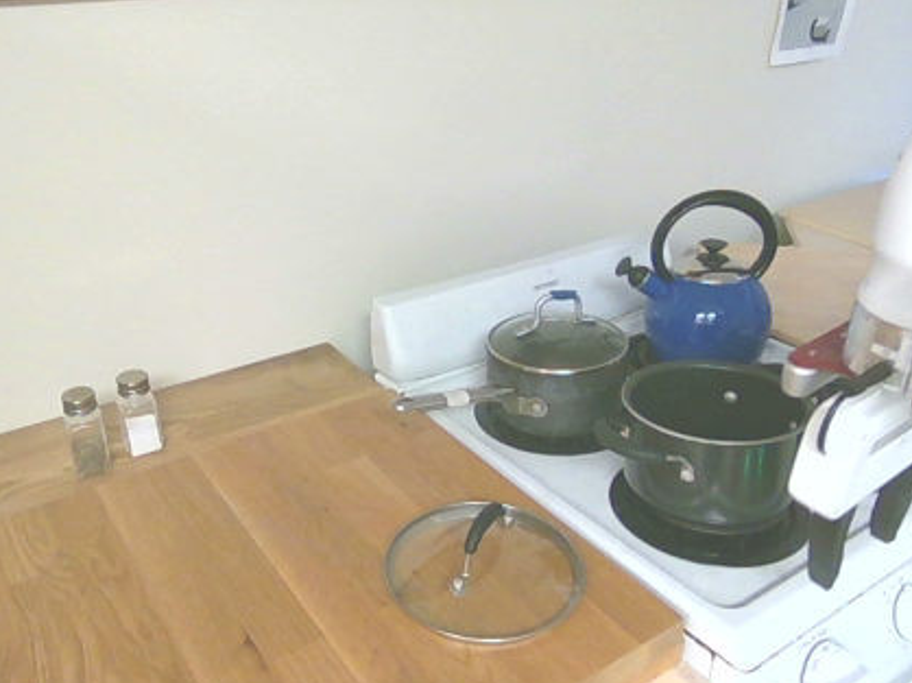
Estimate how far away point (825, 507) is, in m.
0.576
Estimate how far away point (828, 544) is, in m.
0.637
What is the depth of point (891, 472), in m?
0.608
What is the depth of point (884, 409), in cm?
56.5
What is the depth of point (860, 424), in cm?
55.4
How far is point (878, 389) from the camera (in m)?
0.577
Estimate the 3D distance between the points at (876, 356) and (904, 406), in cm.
3.8
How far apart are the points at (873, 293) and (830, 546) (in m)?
0.192
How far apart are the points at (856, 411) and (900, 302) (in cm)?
7.5
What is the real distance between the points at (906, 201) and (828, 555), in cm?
26.6
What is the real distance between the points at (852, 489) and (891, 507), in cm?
14.8
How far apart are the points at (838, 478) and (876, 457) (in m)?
0.040
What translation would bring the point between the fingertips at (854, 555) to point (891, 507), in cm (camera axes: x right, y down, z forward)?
3.3, -3.6, 0.6
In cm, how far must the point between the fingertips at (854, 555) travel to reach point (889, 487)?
6.0
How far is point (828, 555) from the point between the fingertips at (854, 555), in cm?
6.1
